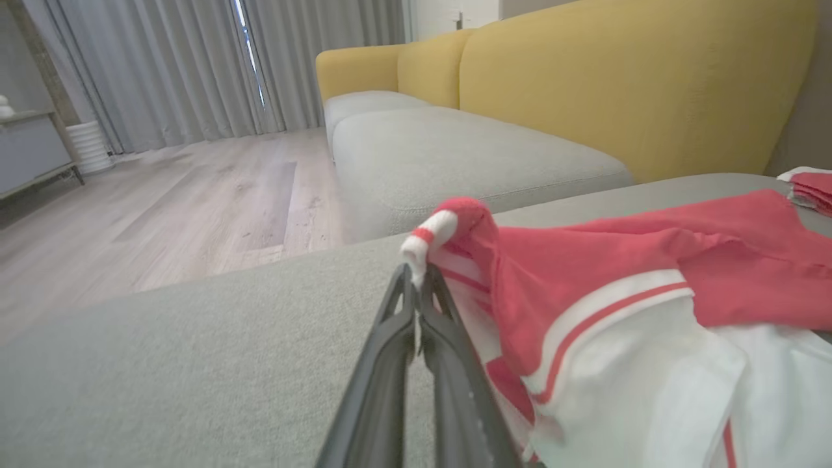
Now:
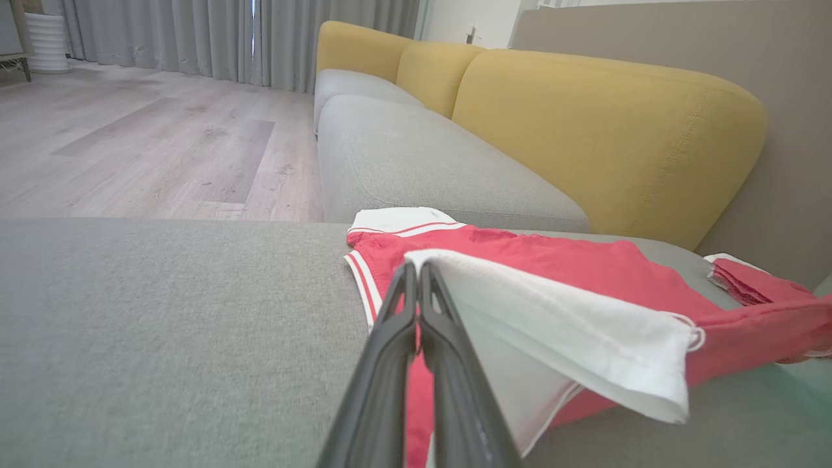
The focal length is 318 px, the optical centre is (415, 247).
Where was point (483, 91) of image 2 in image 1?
[484, 71]
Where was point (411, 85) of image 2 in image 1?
[413, 88]
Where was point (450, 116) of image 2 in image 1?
[457, 106]
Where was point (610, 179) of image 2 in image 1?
[644, 119]
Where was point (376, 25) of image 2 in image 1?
[366, 42]
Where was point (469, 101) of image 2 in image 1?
[473, 85]
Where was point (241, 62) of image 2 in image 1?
[255, 115]
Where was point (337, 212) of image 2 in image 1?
[361, 231]
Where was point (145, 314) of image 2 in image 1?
[168, 381]
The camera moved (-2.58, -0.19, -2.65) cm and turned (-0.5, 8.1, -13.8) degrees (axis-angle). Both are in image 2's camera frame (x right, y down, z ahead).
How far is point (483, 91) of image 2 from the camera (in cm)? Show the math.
Same point in image 1: (484, 71)
Lens distortion: small
With the camera's turn undone = (484, 71) rotated by (0.5, -8.1, 13.8) degrees = (478, 88)
Disparity in x = 478 - 483 = -5 px, too small to triangulate
Depth: about 129.1 cm
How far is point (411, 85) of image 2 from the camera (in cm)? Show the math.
Same point in image 1: (413, 88)
Lens distortion: small
With the camera's turn undone = (413, 88) rotated by (0.5, -8.1, 13.8) degrees = (407, 83)
Disparity in x = 407 - 411 = -4 px, too small to triangulate
Depth: about 210.9 cm
